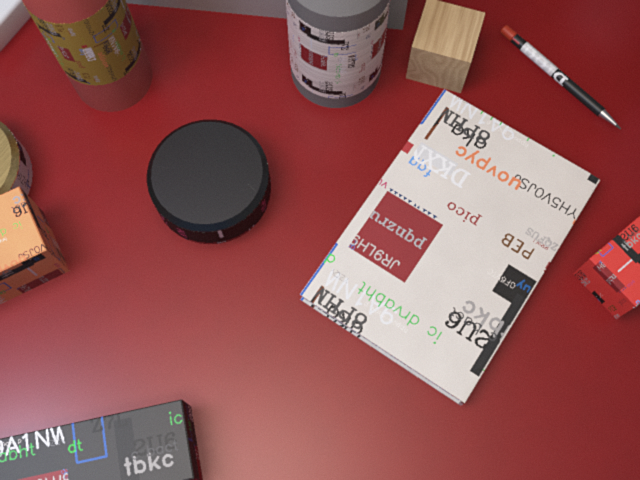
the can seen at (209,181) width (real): 83 millimeters
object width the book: 129 millimeters
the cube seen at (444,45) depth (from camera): 560 millimeters
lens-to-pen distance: 593 millimeters
